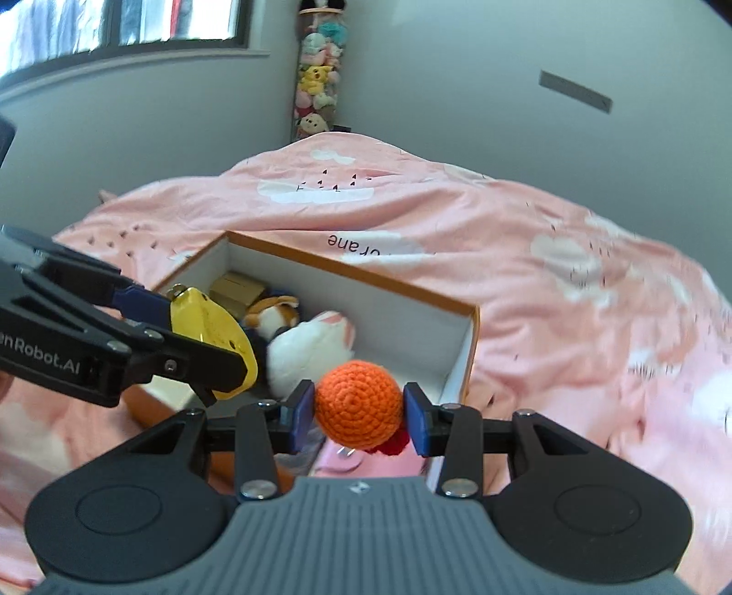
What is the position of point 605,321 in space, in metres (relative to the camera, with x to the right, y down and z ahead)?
(0.421, 0.023, 0.478)

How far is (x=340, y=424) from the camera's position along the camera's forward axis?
128 mm

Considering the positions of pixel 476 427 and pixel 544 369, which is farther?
pixel 544 369

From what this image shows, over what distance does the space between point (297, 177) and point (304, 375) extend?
59.7cm

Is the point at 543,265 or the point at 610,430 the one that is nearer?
the point at 610,430

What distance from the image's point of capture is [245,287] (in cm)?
38.0

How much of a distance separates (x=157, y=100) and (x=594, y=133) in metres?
2.15

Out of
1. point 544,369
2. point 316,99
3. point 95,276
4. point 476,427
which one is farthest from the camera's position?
point 316,99

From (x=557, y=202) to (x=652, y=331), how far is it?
548 mm

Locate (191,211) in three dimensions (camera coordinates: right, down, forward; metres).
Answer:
(-0.294, -0.168, 0.528)

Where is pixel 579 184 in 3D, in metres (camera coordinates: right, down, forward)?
(1.220, -0.686, 1.525)

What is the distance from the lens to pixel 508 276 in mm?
462

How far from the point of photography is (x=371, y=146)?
98.2 cm

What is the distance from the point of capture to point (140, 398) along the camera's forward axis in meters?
0.22

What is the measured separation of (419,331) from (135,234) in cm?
46.8

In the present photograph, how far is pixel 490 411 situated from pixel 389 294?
0.16 meters

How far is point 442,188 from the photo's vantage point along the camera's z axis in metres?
0.55

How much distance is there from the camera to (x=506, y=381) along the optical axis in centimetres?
36.2

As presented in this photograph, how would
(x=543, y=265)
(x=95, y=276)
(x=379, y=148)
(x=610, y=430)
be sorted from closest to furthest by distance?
1. (x=95, y=276)
2. (x=610, y=430)
3. (x=543, y=265)
4. (x=379, y=148)

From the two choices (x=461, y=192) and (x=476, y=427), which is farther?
(x=461, y=192)

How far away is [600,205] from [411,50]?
1.39 meters

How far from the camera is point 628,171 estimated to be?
4.368 feet

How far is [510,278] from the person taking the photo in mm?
457
